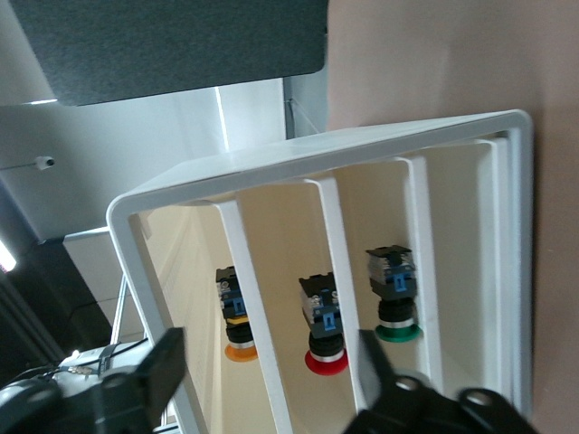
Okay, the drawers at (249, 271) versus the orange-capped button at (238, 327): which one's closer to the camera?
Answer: the drawers
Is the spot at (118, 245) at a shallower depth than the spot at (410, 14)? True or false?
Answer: true
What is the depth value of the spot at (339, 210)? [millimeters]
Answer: 239 mm
